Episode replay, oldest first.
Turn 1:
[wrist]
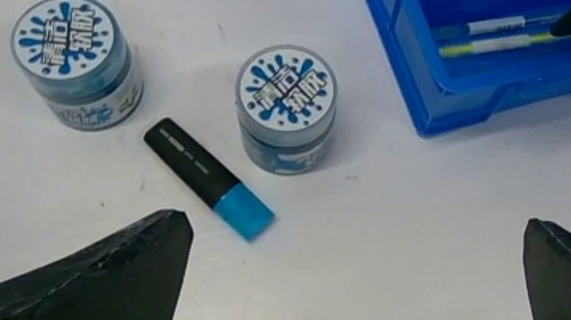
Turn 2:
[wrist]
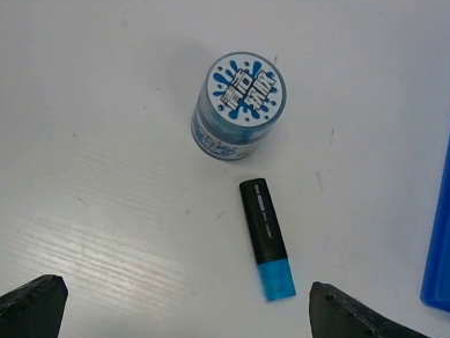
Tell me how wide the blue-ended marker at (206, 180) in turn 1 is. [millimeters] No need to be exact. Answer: 26
